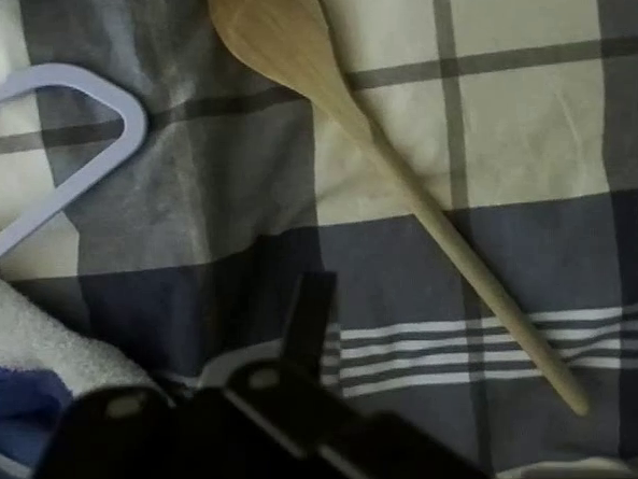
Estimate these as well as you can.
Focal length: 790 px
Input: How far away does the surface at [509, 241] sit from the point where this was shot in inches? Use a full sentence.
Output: The range from the camera to the surface at [509, 241] is 16.1 inches.
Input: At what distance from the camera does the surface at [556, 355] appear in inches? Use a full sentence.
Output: From the lens, the surface at [556, 355] is about 16.2 inches away.
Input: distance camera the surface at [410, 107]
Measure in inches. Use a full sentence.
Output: From the look of it, the surface at [410, 107] is 15.9 inches from the camera.
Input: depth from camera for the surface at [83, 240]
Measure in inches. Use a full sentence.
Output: From the look of it, the surface at [83, 240] is 17.4 inches from the camera.
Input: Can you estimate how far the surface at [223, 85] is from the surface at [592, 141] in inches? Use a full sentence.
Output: The distance of the surface at [592, 141] from the surface at [223, 85] is about 7.7 inches.
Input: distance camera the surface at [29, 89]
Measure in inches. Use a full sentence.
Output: From where the picture was taken, the surface at [29, 89] is about 16.9 inches away.
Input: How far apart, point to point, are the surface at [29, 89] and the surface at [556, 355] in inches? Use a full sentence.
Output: The surface at [29, 89] and the surface at [556, 355] are 12.3 inches apart.
